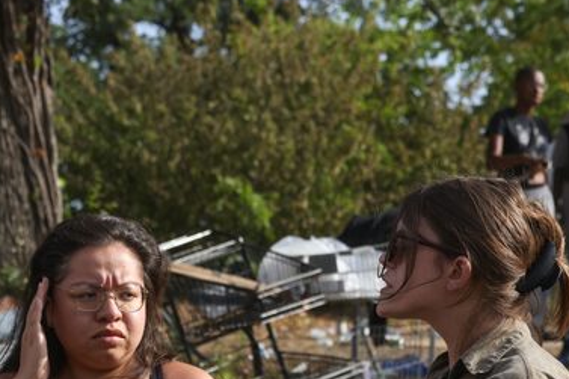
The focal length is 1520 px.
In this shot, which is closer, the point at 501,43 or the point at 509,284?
the point at 509,284

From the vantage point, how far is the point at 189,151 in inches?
683

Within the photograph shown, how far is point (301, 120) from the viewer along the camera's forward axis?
1762 centimetres

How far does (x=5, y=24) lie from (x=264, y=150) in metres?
5.91

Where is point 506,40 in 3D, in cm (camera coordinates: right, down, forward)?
(305, -205, 2146)

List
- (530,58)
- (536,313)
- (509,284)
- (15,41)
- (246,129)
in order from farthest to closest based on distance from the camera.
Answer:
1. (530,58)
2. (246,129)
3. (15,41)
4. (536,313)
5. (509,284)

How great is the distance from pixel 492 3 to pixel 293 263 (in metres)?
13.0

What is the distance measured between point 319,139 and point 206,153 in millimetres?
1301

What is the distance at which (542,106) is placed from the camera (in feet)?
69.2

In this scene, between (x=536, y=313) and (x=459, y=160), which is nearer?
(x=536, y=313)

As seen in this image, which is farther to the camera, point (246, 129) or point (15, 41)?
point (246, 129)

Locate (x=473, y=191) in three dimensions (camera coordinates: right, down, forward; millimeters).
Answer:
(385, 4, 3167)

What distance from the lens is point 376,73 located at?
1872 cm

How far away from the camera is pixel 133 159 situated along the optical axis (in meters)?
17.6

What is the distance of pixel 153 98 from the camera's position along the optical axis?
1786 centimetres

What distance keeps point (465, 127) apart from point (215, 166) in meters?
3.55

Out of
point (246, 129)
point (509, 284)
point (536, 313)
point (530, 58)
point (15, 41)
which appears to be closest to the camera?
point (509, 284)

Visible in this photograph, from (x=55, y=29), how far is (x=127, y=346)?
34.9 m

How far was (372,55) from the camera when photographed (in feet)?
62.5

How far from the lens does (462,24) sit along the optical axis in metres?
15.7

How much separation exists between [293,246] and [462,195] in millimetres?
7241

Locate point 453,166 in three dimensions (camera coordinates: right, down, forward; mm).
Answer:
(2063, -271, 18917)

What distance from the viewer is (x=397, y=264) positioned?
10.5ft
